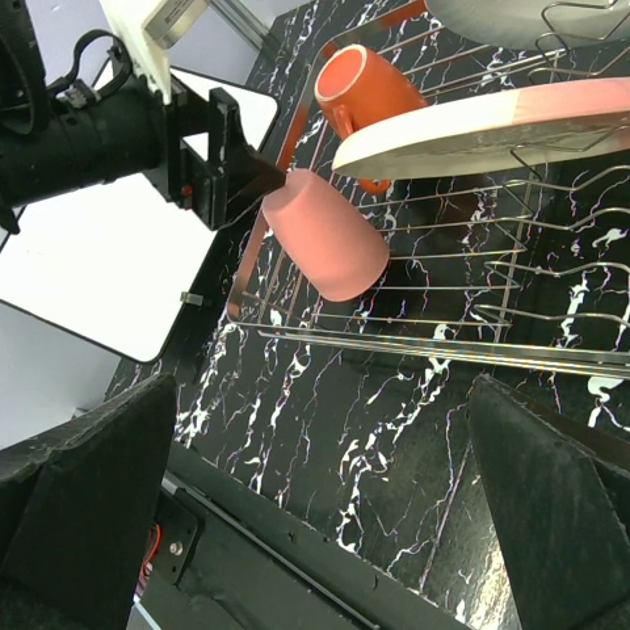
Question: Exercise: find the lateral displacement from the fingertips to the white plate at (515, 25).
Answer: 14.7 centimeters right.

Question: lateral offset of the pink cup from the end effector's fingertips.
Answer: 0.2 centimeters right.

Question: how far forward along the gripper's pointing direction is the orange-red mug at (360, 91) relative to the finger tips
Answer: 33.9 centimeters.

